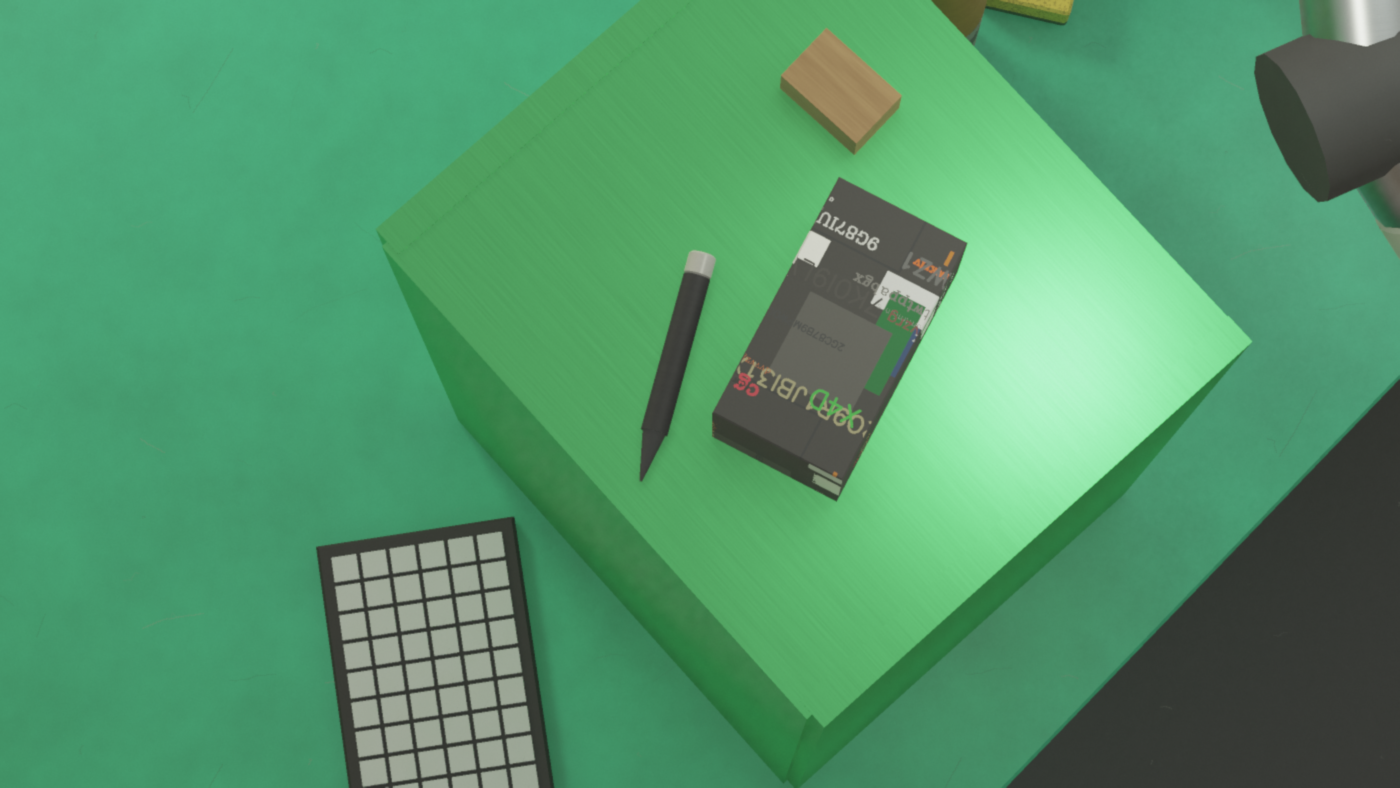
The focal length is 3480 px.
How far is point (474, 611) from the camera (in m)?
2.243
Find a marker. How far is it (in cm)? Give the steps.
Pixel: (675, 355)
Opposite edges: (640, 481), (703, 252)
Size in pixels = sqrt((703 - 640)^2 + (481 - 252)^2) = 238 px
Actual size ≈ 11.9 cm
Depth = focal length * actual size / size in pixels = 3480 * 11.9 / 238 = 174.0 cm
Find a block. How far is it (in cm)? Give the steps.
Pixel: (840, 91)
Opposite edges: (800, 55), (880, 127)
Size in pixels = sqrt((880 - 800)^2 + (127 - 55)^2) = 108 px
Actual size ≈ 5.4 cm
Depth = focal length * actual size / size in pixels = 3480 * 5.4 / 108 = 174.0 cm
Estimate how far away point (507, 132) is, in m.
1.756
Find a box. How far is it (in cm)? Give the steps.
Pixel: (837, 339)
Opposite edges: (769, 466), (904, 210)
Size in pixels = sqrt((904 - 769)^2 + (466 - 210)^2) = 289 px
Actual size ≈ 14.1 cm
Depth = focal length * actual size / size in pixels = 3480 * 14.1 / 289 = 169.8 cm
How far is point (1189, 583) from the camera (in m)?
2.262
